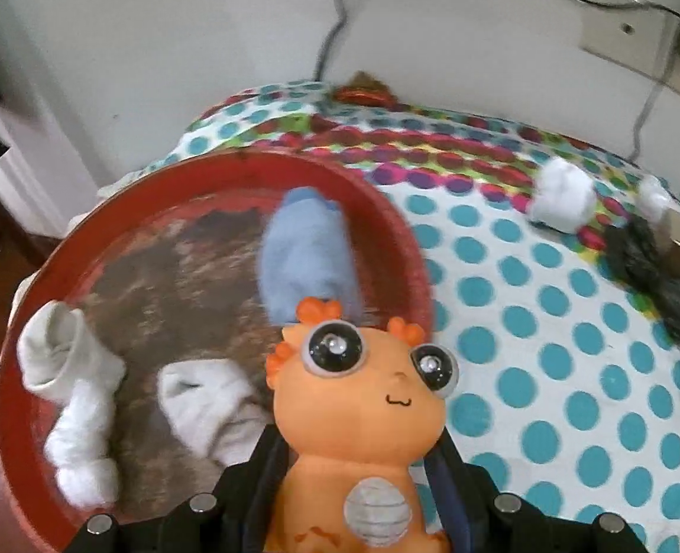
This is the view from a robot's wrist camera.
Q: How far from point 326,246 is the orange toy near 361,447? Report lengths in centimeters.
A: Straight line: 12.7 cm.
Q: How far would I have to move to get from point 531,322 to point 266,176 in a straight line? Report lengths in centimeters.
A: Roughly 22.8 cm.
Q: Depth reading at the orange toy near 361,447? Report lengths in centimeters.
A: Roughly 8.4 cm.
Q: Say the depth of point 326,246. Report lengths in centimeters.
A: Roughly 19.5 cm.
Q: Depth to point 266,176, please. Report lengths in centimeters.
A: That's 29.1 cm.
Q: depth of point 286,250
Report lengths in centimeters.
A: I'd say 20.4 cm.
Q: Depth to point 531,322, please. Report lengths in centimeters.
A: That's 20.2 cm.
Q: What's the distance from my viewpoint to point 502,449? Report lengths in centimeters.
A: 15.7 cm or so.
